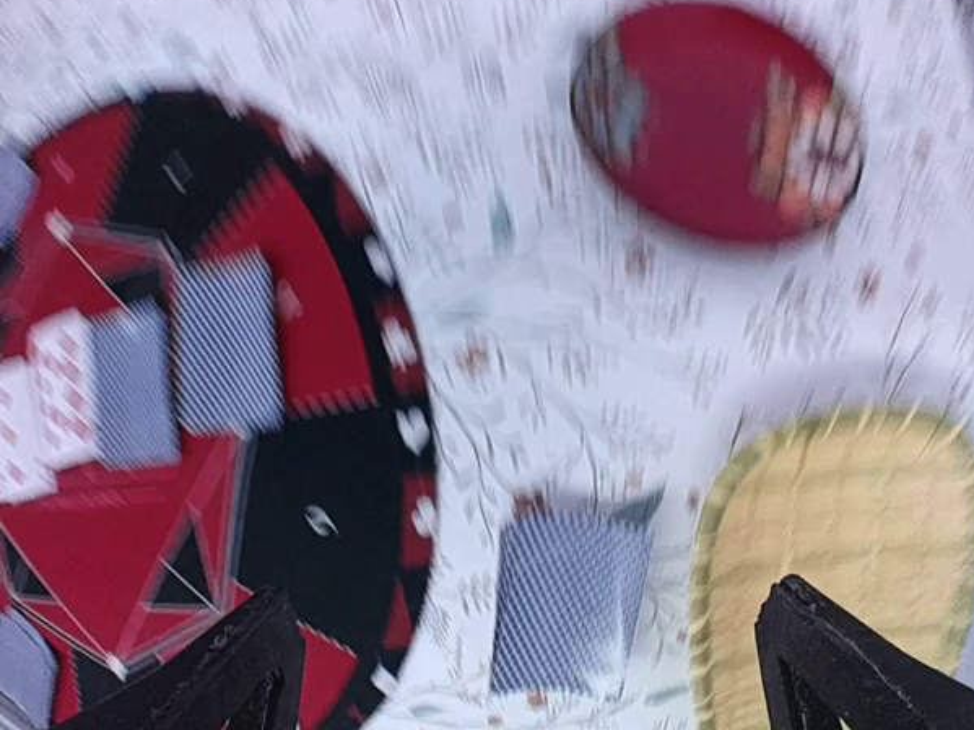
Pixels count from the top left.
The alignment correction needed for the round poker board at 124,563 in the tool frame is 23.4 cm to the left and 13.8 cm down.
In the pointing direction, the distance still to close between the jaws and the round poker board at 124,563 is 10.7 cm.
